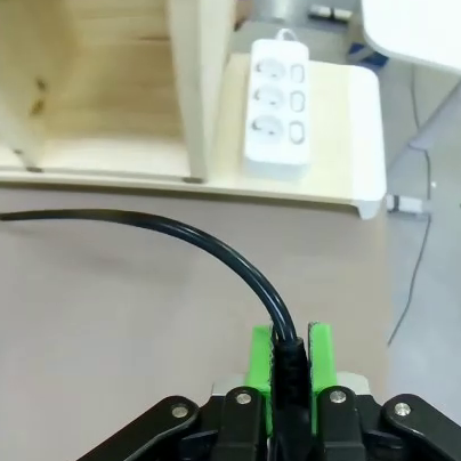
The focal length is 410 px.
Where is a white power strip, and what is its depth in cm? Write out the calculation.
Position in the image: (277, 103)
Endpoints: (248, 104), (309, 104)
Size in pixels = 309 - 248 = 61 px
Physical size ≈ 6.9 cm
Depth = focal length * physical size / size in pixels = 410 * 6.9 / 61 = 46.4 cm
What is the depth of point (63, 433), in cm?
39.1
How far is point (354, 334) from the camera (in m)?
0.471
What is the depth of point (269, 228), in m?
0.494
